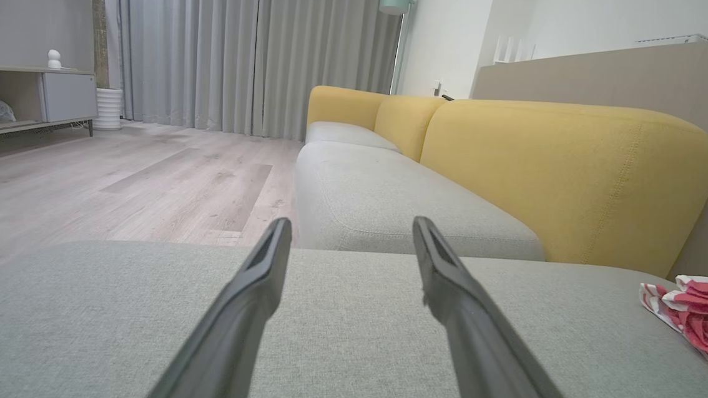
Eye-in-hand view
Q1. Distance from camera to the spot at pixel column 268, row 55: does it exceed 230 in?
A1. nope

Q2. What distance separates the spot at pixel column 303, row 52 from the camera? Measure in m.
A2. roughly 3.321 m

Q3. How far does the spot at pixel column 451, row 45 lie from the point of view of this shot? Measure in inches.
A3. roughly 84.9 in

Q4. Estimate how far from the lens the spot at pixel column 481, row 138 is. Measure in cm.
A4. roughly 116.1 cm

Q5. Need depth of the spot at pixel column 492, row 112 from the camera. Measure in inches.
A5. roughly 45.2 in

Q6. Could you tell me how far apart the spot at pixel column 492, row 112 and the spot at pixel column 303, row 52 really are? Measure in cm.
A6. roughly 273.5 cm

